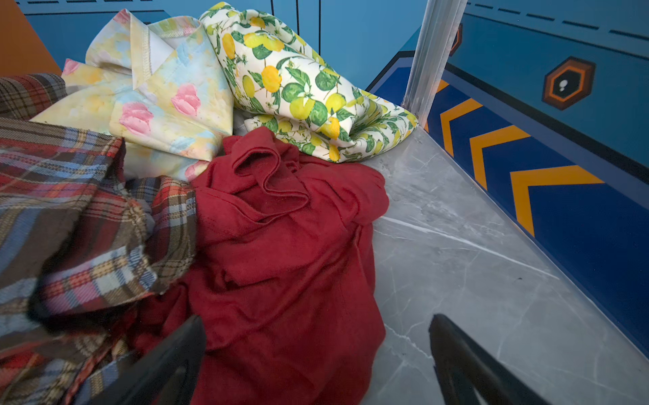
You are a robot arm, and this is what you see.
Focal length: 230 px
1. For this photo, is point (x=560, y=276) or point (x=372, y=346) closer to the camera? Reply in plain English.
Point (x=372, y=346), I think.
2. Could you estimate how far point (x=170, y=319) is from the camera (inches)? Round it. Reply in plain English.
About 6 inches.
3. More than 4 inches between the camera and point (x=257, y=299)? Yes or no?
Yes
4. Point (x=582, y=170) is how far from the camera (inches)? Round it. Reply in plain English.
The camera is 9 inches from point (x=582, y=170).
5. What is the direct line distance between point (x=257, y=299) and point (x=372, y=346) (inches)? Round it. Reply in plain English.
My estimate is 3 inches.
